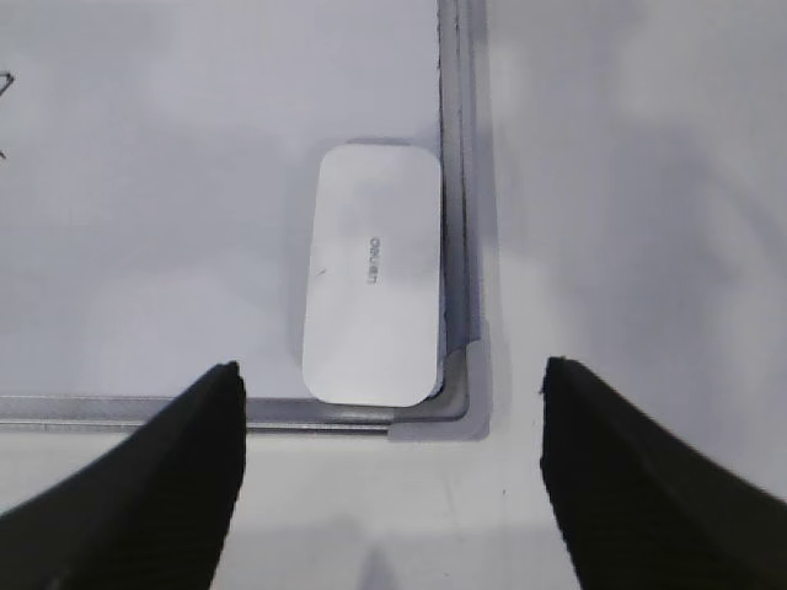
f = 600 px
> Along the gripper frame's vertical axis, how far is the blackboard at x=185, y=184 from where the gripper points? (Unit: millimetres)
down: 21
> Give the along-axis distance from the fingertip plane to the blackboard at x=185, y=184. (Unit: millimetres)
227
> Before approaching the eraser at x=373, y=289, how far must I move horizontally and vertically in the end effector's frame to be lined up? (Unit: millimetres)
left: 5, down: 48
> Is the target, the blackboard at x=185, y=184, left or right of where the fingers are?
left
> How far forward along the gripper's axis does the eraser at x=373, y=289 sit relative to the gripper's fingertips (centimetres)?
14.9
